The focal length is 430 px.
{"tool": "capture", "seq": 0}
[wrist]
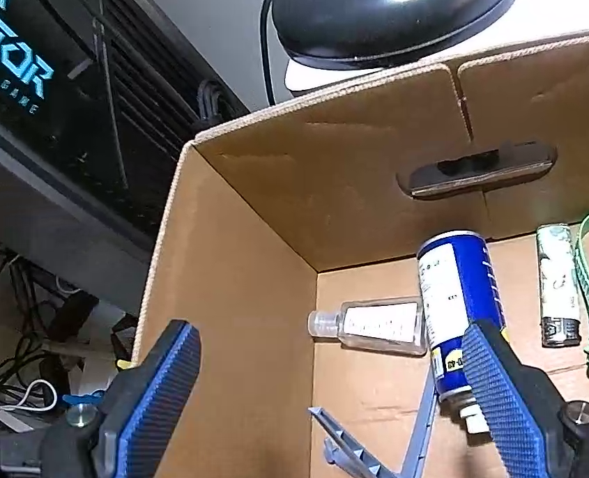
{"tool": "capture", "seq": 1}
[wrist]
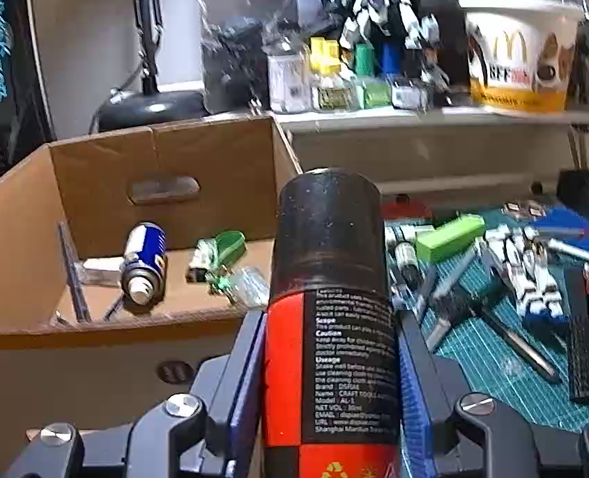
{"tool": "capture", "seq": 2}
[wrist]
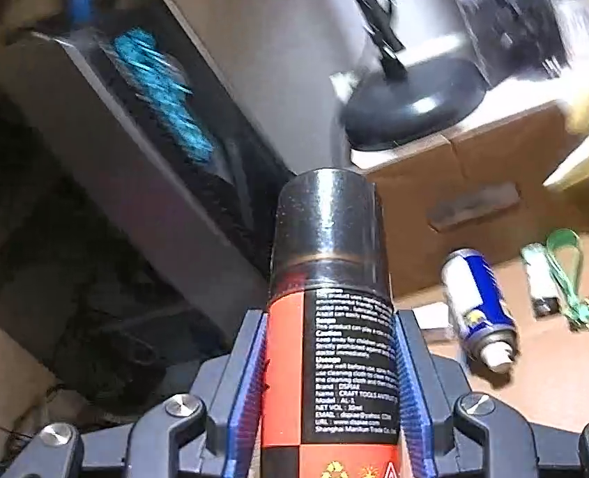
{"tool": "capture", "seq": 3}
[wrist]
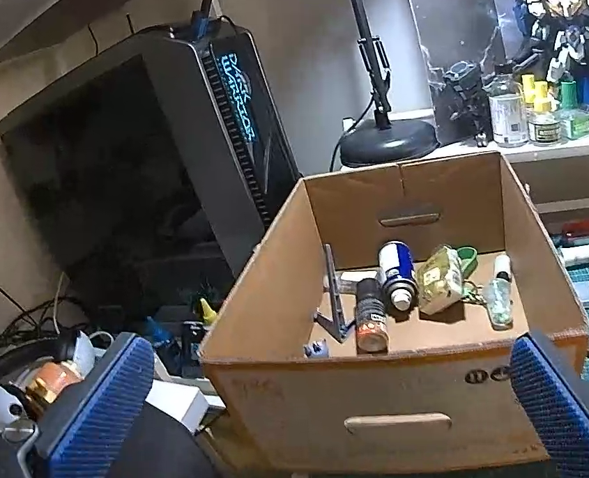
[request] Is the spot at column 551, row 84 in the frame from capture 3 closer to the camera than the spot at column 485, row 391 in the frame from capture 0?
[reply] no
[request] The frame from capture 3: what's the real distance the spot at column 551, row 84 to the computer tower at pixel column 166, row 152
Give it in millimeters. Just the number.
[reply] 539
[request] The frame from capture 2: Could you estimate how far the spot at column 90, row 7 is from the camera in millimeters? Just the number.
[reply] 298
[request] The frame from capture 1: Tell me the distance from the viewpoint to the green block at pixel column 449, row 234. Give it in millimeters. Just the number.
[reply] 459
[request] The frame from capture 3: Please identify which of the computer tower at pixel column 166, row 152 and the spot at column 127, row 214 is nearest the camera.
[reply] computer tower at pixel column 166, row 152
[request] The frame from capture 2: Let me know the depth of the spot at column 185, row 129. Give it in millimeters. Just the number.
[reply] 347
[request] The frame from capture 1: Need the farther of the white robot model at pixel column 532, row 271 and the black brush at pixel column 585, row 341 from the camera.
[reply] white robot model
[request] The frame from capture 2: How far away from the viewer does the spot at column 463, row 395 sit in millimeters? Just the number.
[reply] 79
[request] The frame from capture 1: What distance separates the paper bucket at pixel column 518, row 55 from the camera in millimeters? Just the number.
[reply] 418
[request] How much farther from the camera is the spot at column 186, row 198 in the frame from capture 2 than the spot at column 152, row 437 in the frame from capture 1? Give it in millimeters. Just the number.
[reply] 263
